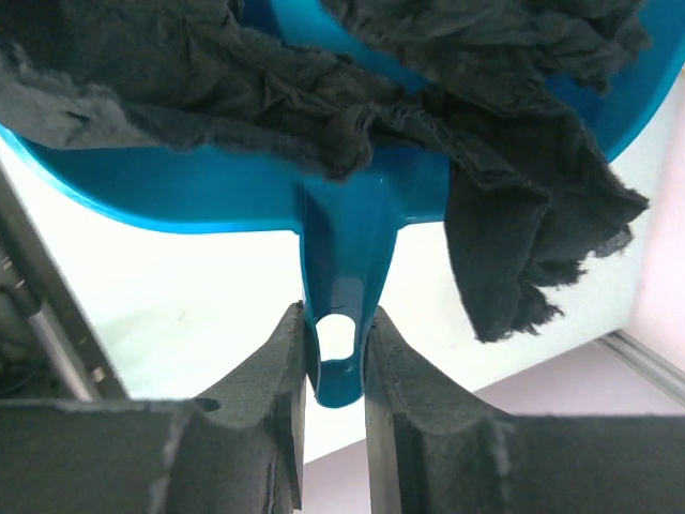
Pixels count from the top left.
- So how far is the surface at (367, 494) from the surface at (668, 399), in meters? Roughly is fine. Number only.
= 0.45
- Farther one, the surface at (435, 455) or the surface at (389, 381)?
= surface at (389, 381)
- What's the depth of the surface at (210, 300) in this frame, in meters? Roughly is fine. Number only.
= 0.46
